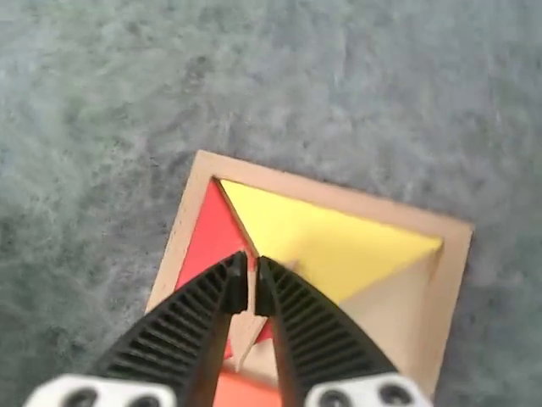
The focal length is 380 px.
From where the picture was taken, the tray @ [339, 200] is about 0.16 m away.
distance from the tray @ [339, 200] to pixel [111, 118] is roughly 0.12 m
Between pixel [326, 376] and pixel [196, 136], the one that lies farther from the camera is pixel [196, 136].
